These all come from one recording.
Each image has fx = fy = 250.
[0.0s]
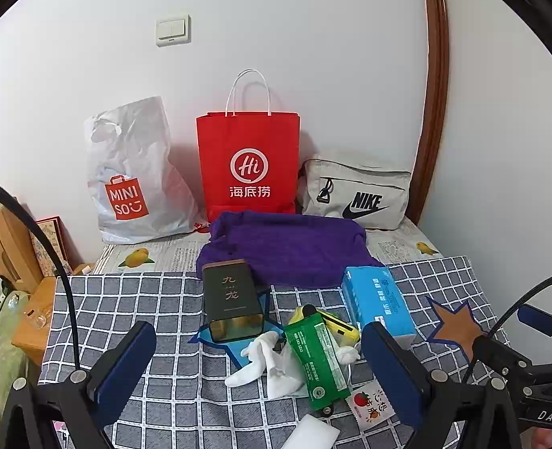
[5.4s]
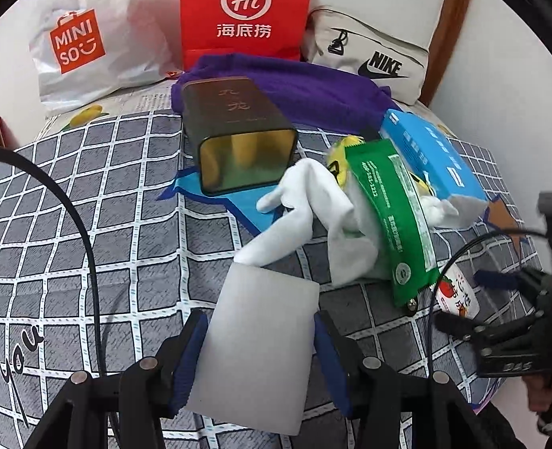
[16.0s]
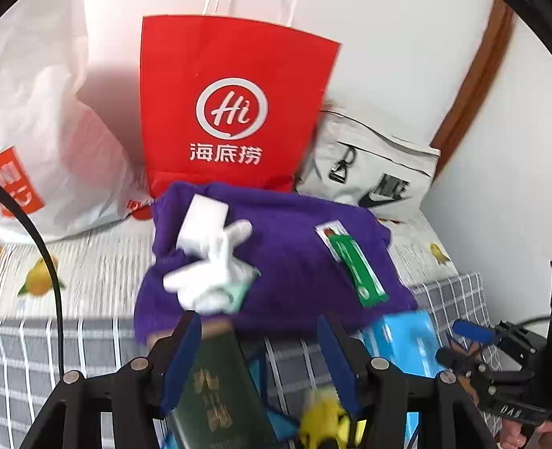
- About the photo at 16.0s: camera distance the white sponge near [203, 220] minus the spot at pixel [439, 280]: -9.2 centimeters
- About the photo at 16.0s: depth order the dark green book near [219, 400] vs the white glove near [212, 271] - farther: the white glove
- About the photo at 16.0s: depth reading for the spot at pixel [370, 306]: 31.3 centimeters
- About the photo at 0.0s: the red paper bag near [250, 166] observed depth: 55.4 centimeters
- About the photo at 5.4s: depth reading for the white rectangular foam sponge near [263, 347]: 9.8 centimeters
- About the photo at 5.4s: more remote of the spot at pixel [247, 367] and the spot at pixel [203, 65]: the spot at pixel [203, 65]
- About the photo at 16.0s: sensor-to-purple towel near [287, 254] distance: 34.3 centimeters
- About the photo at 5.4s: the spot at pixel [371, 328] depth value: 15.6 centimeters
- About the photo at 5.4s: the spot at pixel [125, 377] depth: 5.4 centimeters
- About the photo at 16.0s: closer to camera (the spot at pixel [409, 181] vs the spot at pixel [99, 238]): the spot at pixel [99, 238]
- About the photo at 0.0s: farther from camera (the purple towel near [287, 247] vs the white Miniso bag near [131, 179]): the purple towel
